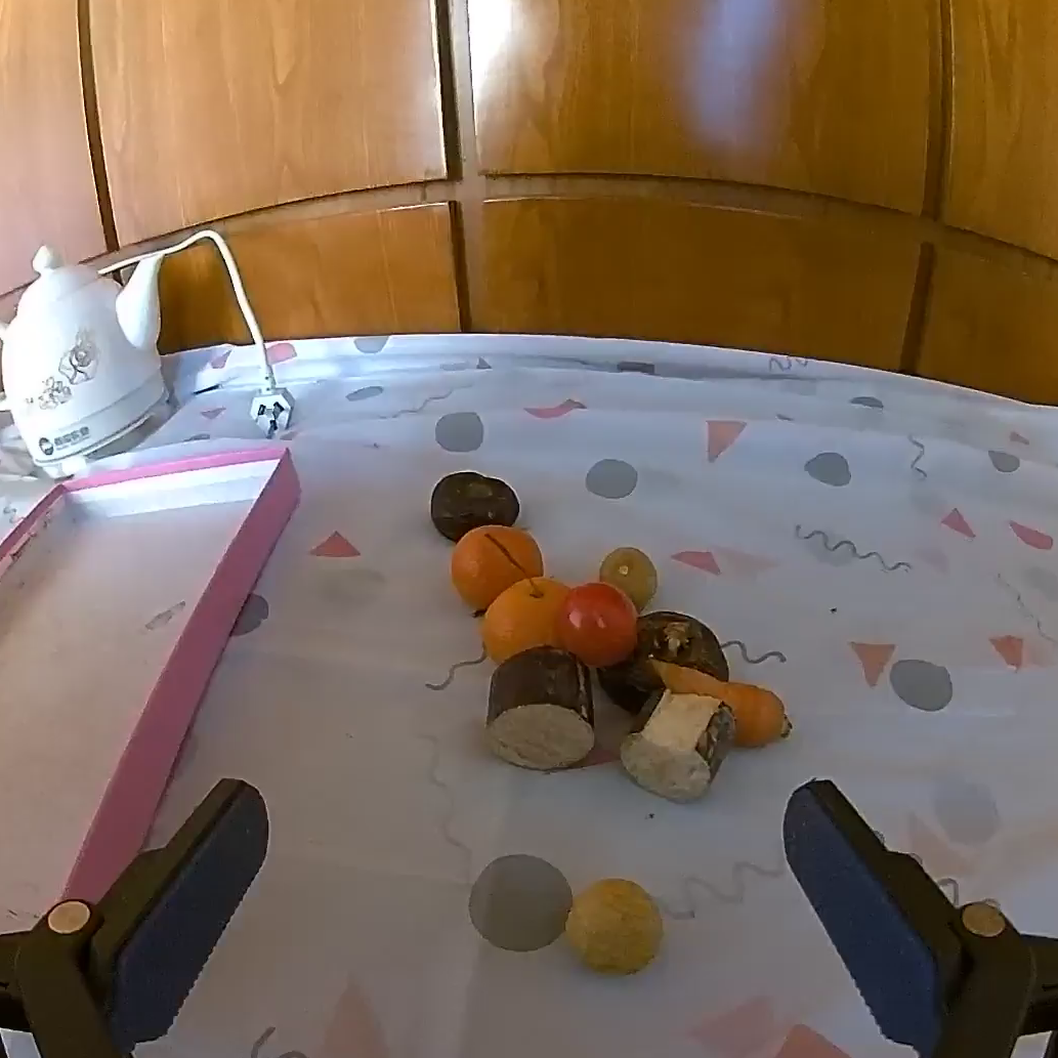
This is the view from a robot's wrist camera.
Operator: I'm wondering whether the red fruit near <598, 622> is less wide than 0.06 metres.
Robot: Yes.
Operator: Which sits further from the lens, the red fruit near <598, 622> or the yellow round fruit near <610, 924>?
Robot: The red fruit.
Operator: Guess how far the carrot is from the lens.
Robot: Around 0.204 metres.
